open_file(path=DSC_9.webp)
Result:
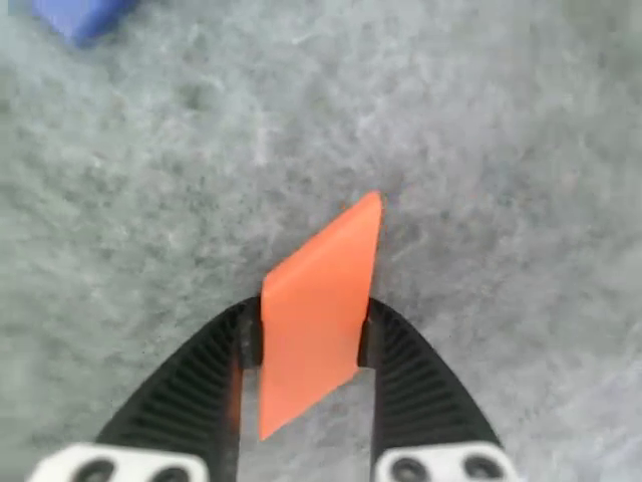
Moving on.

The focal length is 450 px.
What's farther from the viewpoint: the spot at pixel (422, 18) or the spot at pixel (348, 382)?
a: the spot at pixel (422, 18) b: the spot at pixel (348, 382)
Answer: b
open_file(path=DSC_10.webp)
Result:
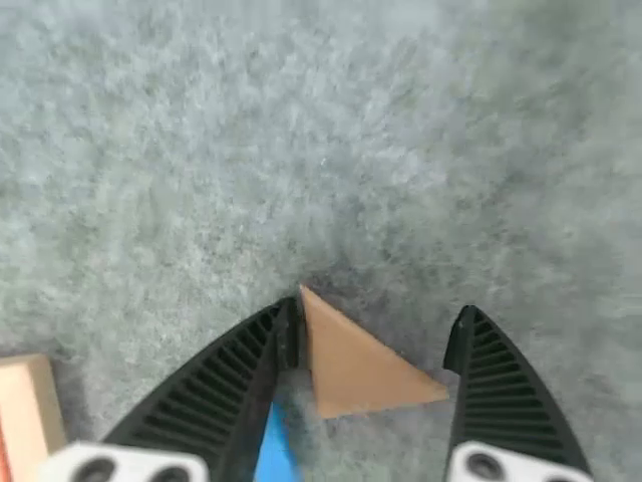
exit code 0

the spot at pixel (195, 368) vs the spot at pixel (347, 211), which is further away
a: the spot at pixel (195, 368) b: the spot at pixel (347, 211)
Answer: b
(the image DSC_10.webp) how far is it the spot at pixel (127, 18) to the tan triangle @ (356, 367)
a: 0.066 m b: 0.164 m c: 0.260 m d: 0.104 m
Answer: d
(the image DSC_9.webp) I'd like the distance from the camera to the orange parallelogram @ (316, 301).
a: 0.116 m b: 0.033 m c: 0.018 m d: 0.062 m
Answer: a
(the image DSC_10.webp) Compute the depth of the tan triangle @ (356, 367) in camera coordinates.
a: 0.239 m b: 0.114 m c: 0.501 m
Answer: b
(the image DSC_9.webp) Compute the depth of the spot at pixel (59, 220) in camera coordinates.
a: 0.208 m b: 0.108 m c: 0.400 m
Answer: b
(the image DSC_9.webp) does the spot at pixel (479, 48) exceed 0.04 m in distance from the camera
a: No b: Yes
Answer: b
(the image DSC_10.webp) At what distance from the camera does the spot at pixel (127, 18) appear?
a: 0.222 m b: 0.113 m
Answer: b
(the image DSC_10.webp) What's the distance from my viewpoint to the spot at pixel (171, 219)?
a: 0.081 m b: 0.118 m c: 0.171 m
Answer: b
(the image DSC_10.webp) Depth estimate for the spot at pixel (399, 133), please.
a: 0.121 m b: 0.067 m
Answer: a
